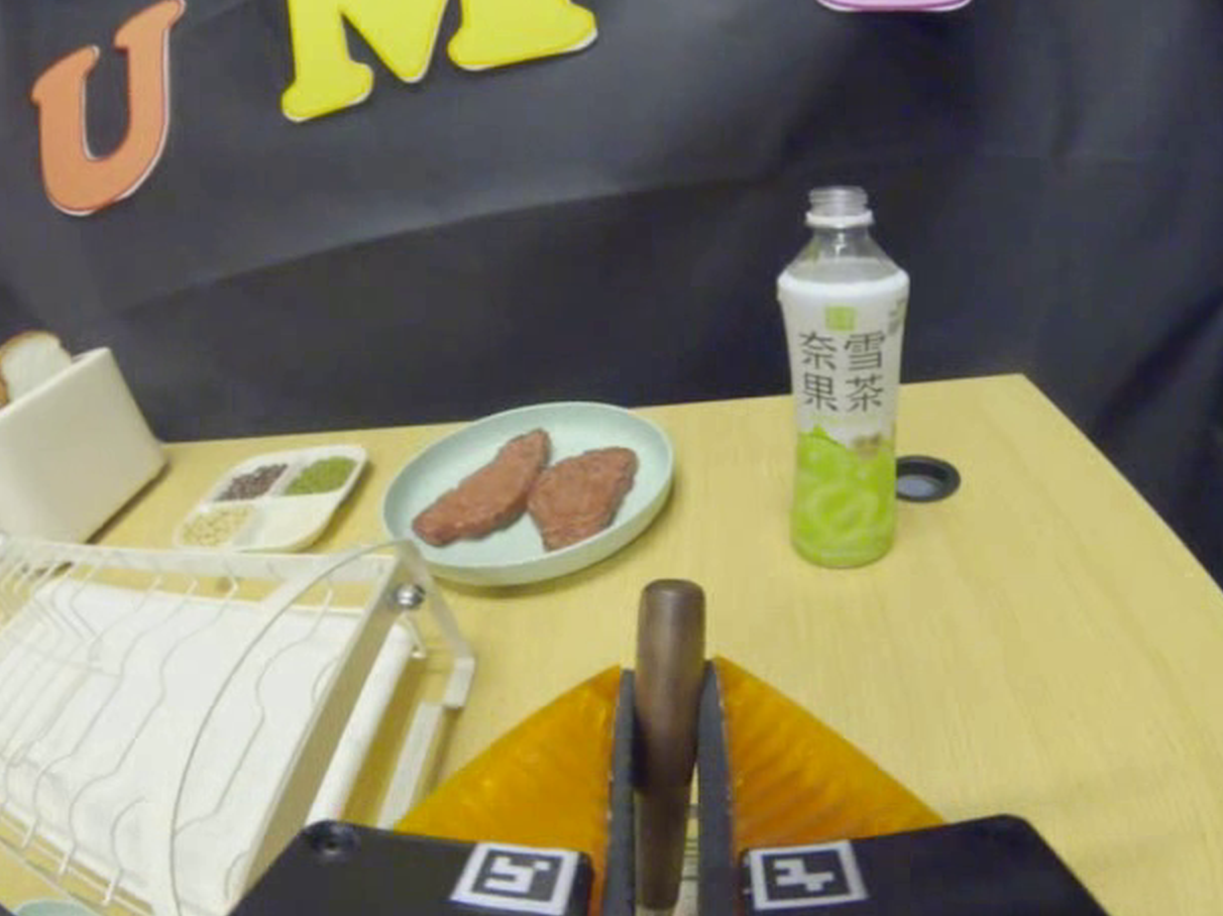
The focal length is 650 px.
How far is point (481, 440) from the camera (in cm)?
49.3
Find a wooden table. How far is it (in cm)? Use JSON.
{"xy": [1078, 682], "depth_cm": 22.9}
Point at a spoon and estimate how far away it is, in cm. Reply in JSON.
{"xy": [671, 662], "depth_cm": 12.5}
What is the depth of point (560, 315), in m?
0.603
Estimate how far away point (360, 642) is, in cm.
20.9
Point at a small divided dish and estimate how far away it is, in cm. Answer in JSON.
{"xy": [279, 495], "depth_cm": 45.8}
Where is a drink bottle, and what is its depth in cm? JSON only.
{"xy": [842, 378], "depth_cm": 26.8}
